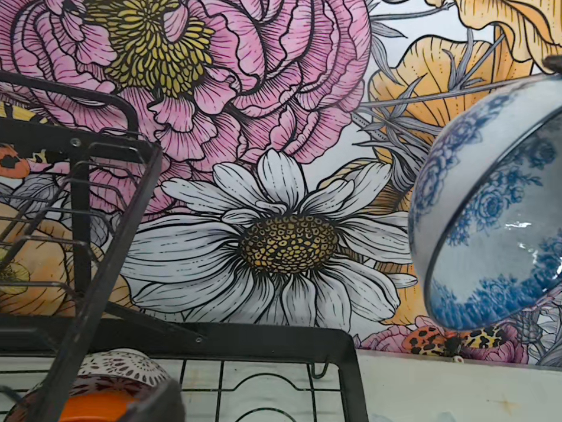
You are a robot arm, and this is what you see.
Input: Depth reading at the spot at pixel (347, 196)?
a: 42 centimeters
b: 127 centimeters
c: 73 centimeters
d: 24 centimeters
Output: a
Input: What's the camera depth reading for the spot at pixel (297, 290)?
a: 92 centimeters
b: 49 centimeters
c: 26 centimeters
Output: b
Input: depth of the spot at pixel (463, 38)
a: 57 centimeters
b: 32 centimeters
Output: b
